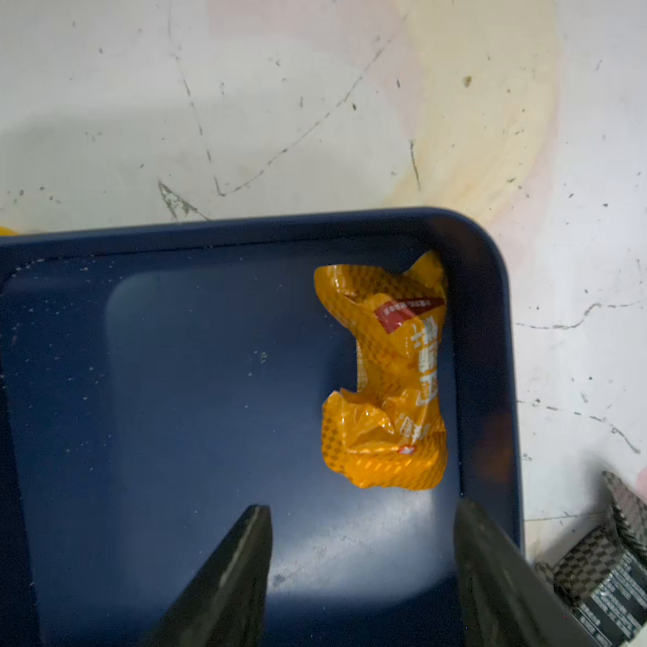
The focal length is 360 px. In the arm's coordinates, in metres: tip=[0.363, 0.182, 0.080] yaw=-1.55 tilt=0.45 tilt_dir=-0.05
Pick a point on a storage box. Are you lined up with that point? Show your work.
Storage box: at (155, 392)
Going straight down, the gripper lands at: (357, 464)
Offset right in the picture ≈ -0.084 m
Offset up in the picture ≈ 0.020 m
Picture right, in the arm's axes = (cos(yaw), sin(yaw)) = (cos(-1.55), sin(-1.55)) = (0.021, -1.000)
Picture up, in the arm's axes = (-sin(yaw), cos(yaw)) = (1.000, 0.021)
Move = offset right × picture right + offset up × picture up = -0.084 × (0.021, -1.000) + 0.020 × (1.000, 0.021) = (0.018, 0.084) m
Goal = tip + move = (0.363, 0.182) + (0.018, 0.084) = (0.381, 0.266) m
Distance to move = √(0.018² + 0.084²) = 0.086 m
Lined up (within 0.02 m)? 0.086 ≥ 0.02, so no
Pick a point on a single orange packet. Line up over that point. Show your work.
Single orange packet: at (384, 380)
Going straight down, the gripper lands at: (357, 464)
Offset right in the picture ≈ 0.011 m
Offset up in the picture ≈ 0.027 m
Picture right, in the arm's axes = (cos(yaw), sin(yaw)) = (cos(-1.55), sin(-1.55)) = (0.021, -1.000)
Picture up, in the arm's axes = (-sin(yaw), cos(yaw)) = (1.000, 0.021)
Move = offset right × picture right + offset up × picture up = 0.011 × (0.021, -1.000) + 0.027 × (1.000, 0.021) = (0.027, -0.010) m
Goal = tip + move = (0.363, 0.182) + (0.027, -0.010) = (0.390, 0.172) m
Distance to move = √(0.027² + (-0.010)²) = 0.029 m
Lined up before moving (within 0.02 m)? 0.029 ≥ 0.02, so no
